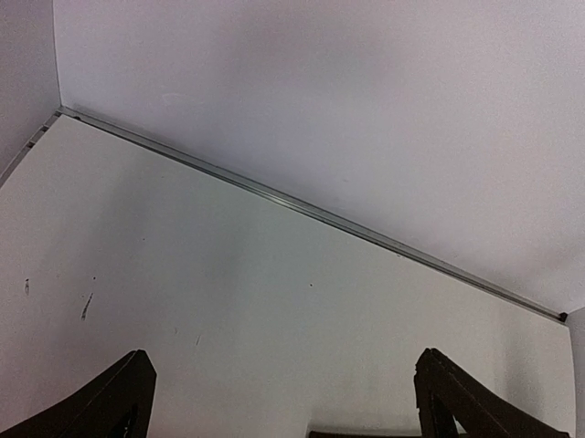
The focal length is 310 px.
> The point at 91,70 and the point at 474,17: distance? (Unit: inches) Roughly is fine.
My estimate is 15 inches.
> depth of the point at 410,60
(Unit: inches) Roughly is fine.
9 inches from the camera.
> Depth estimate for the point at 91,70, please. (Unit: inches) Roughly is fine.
About 11 inches.
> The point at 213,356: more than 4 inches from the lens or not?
yes
